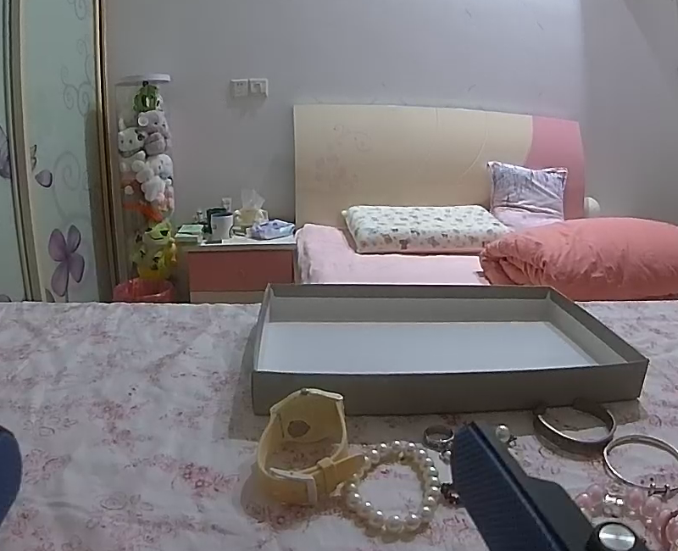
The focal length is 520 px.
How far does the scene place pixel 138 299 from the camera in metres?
2.009

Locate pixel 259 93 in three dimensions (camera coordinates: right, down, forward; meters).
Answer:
(-0.341, -0.834, 2.268)

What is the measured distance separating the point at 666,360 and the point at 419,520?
0.364 meters

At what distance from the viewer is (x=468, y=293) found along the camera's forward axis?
56.6 cm

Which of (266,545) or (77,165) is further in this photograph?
(77,165)

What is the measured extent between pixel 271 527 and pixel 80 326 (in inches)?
14.09

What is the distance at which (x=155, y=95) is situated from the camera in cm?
205.8

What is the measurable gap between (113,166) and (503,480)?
2474 mm

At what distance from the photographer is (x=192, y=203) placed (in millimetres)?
2351

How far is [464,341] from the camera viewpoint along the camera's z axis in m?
0.504

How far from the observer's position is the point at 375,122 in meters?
2.310

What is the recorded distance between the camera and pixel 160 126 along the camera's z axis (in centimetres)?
206.6

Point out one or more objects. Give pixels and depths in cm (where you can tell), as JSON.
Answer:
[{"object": "empty grey tray", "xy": [444, 391], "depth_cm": 36.3}, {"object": "yellow watch", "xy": [302, 448], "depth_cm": 32.7}, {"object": "pearl bracelet", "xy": [397, 490]}]

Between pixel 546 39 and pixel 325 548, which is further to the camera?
pixel 546 39

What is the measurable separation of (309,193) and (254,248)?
418mm

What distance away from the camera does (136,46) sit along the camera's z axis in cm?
213.1

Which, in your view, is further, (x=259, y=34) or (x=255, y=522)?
(x=259, y=34)

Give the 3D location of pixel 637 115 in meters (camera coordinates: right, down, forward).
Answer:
(1.729, -0.881, 2.500)
